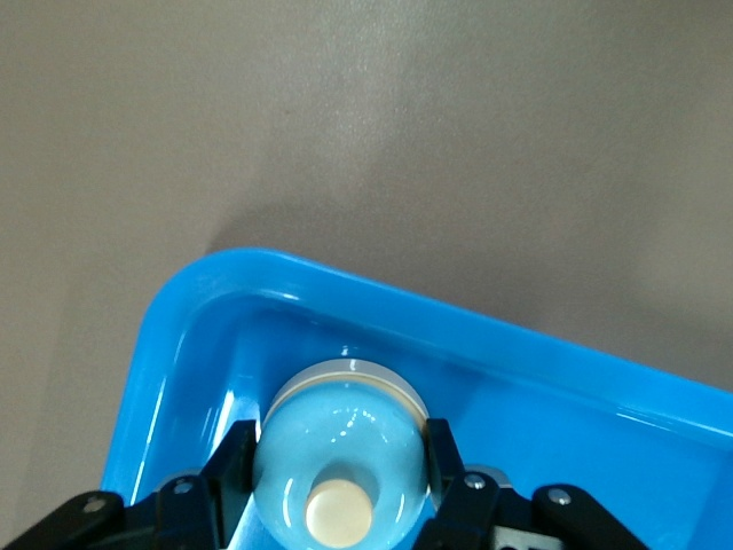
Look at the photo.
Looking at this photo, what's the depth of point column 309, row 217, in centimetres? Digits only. 16.2
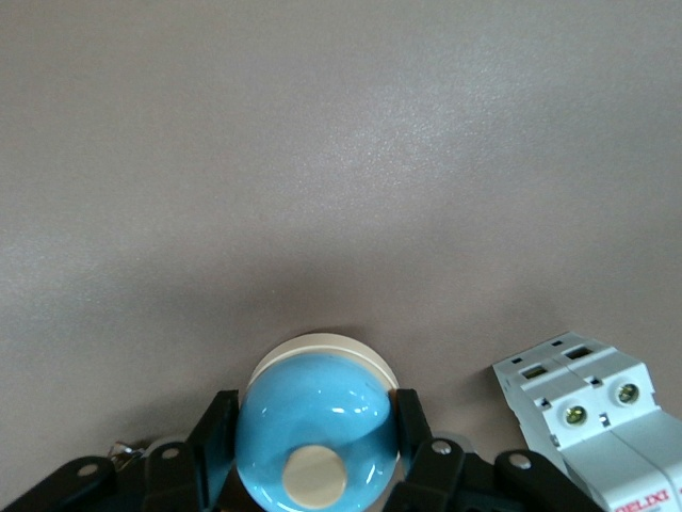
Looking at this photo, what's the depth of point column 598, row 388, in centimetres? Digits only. 13.0
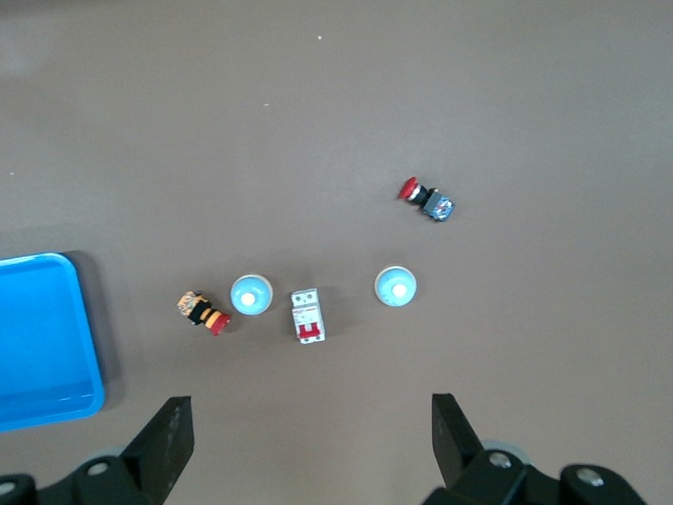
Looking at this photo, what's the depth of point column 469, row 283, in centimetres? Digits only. 65.2
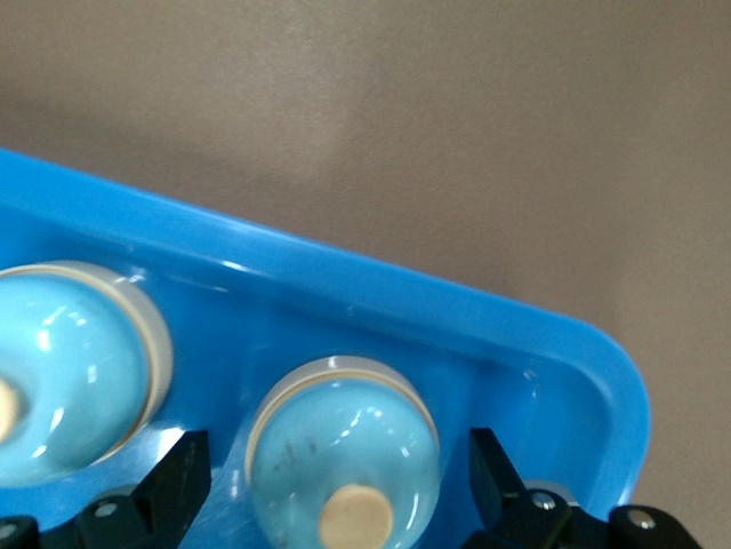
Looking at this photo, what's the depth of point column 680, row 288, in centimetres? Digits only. 17.3
